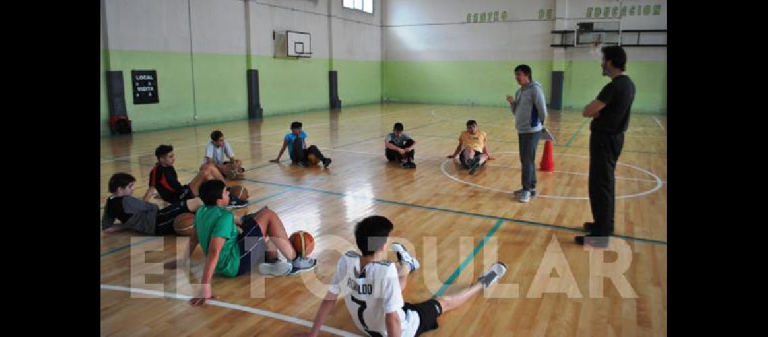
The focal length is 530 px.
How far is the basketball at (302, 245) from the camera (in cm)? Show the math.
Endpoints: (302, 230), (302, 257)
Real span ~ 22.1 cm
Apparent span = 257 - 230 = 27 px
Depth = focal length * real span / apparent span = 530 * 22.1 / 27 = 433.8 cm
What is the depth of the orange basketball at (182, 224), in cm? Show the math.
Endpoints: (184, 213), (184, 236)
Real span ~ 22.2 cm
Apparent span = 236 - 213 = 23 px
Depth = focal length * real span / apparent span = 530 * 22.2 / 23 = 511.6 cm
